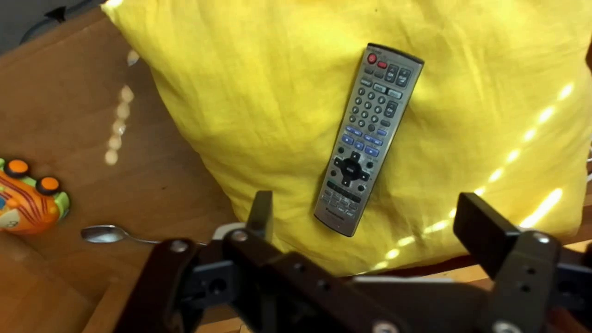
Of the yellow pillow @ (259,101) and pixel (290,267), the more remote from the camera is the yellow pillow @ (259,101).
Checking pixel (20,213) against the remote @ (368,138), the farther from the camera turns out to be pixel (20,213).
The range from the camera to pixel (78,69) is 40.2 cm.
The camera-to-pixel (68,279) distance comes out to 61.9 cm.
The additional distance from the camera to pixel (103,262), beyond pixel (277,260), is 50.5 cm.
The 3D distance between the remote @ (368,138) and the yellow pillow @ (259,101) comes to 10.6 cm.
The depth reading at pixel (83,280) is 61.9 cm.
